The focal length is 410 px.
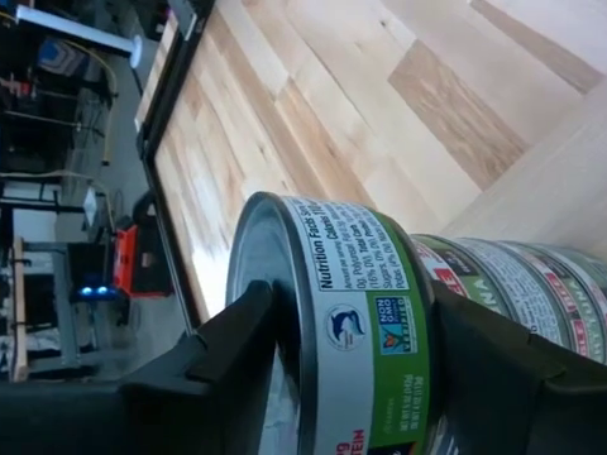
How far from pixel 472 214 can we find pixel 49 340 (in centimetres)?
396.5

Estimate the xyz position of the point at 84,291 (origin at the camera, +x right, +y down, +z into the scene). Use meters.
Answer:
(-1.844, 0.537, 3.439)

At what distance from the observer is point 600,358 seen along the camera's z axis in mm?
163

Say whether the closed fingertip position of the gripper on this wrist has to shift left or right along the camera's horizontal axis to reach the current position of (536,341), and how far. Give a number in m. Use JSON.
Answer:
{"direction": "right", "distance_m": 0.029}

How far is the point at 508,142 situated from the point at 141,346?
3.784m

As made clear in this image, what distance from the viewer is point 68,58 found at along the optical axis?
4.349 metres

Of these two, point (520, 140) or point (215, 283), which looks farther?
point (215, 283)

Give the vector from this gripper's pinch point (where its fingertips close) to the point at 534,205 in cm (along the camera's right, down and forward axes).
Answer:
(13.0, -3.4, 13.9)

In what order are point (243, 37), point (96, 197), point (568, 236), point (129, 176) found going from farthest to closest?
point (96, 197)
point (129, 176)
point (243, 37)
point (568, 236)

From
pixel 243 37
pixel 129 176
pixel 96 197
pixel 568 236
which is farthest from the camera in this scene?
pixel 96 197

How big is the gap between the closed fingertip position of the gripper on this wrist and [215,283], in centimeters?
58.5

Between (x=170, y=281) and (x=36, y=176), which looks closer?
(x=170, y=281)

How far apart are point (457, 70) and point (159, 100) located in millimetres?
686

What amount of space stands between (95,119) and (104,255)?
1.990 meters

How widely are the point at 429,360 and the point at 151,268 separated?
2991 mm

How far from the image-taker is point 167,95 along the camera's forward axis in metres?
0.839

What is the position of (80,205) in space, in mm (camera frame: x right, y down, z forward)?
(-2662, -263, 4892)

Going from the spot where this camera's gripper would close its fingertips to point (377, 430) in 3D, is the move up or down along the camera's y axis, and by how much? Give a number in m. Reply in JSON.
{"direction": "down", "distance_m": 0.022}

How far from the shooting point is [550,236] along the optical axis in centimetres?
24.0

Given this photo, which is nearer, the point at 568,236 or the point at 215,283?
the point at 568,236

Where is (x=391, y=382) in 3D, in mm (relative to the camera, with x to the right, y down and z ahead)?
(18, 32, 84)

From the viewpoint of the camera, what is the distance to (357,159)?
1.414ft

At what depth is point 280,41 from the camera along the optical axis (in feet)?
1.810

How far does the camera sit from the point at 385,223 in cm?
10.7

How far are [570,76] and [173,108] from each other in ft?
2.402

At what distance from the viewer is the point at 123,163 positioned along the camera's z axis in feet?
13.791

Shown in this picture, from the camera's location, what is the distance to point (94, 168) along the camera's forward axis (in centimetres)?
484.1
